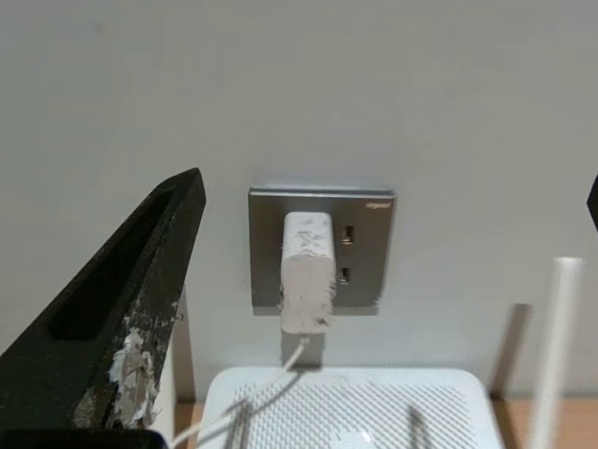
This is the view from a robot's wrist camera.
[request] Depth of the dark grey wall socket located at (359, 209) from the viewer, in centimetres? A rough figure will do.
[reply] Roughly 32 cm from the viewpoint.
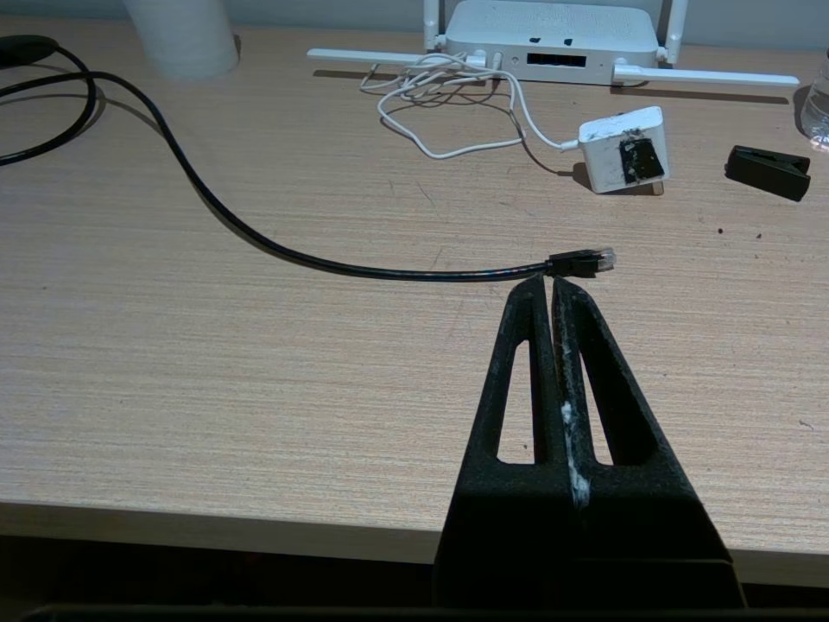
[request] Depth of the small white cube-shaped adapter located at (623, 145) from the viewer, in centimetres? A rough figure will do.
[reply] Roughly 42 cm from the viewpoint.
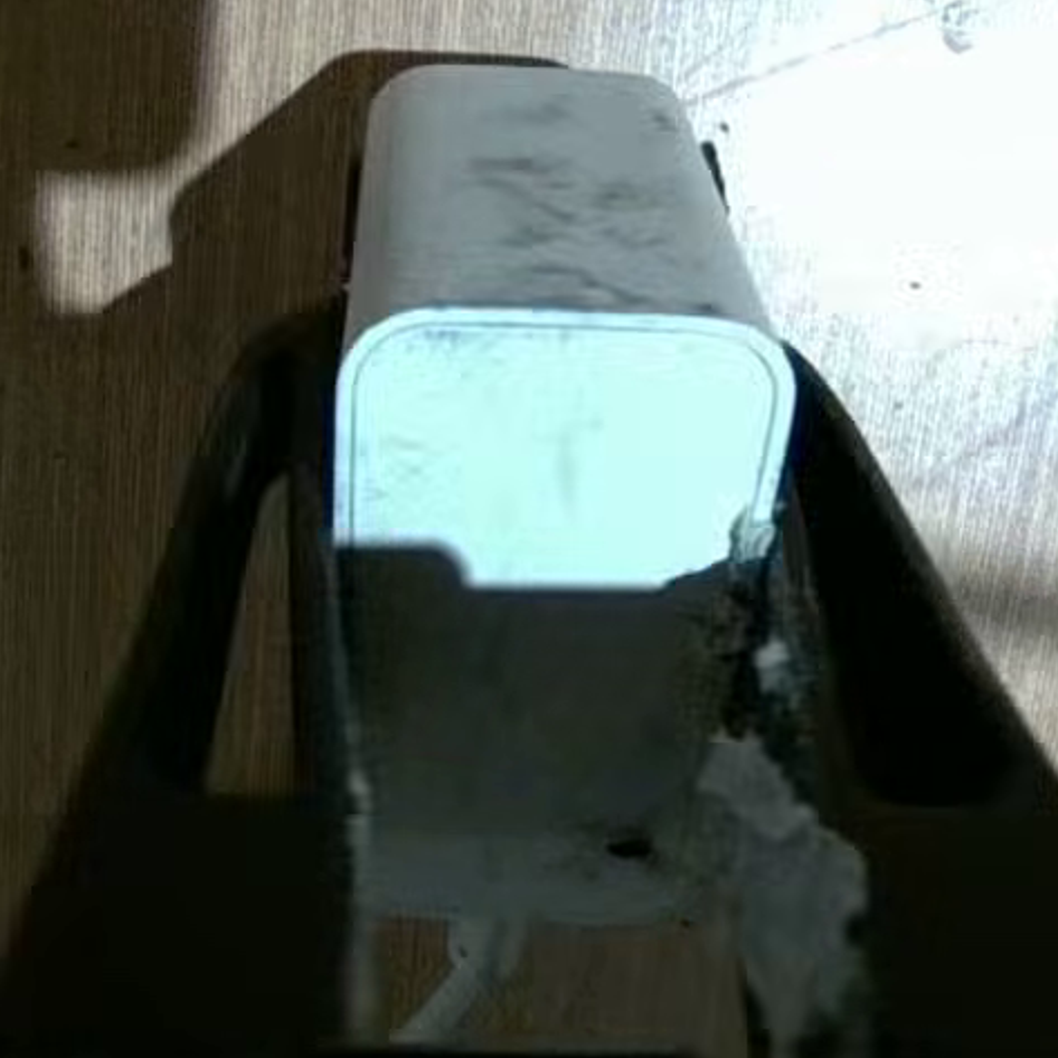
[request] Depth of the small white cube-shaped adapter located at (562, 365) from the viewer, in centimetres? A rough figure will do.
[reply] Roughly 10 cm from the viewpoint.
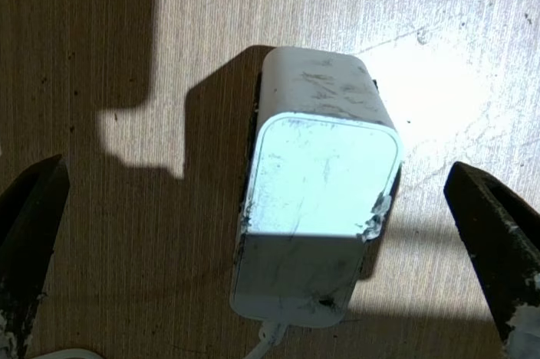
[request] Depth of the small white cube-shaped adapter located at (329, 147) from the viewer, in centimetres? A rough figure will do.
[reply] Roughly 11 cm from the viewpoint.
